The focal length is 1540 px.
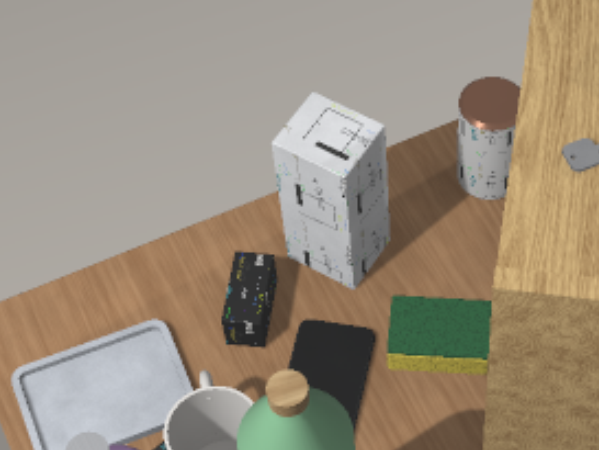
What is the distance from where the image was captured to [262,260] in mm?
1481

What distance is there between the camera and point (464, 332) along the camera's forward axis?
4.693 feet

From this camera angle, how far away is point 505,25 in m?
2.868

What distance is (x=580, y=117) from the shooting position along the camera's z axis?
111.3 centimetres

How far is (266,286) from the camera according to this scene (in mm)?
1464

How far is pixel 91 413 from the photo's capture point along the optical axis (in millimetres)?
1450
